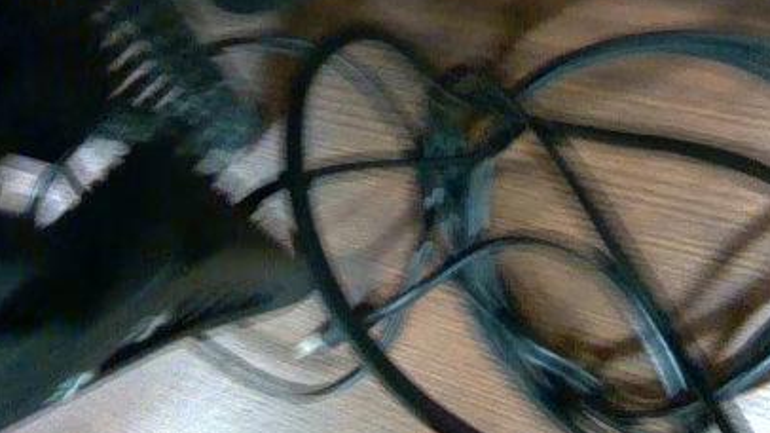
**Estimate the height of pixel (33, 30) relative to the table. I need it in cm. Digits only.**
8.6

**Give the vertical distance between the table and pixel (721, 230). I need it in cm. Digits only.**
0.0

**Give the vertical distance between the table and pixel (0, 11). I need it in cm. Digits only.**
8.9

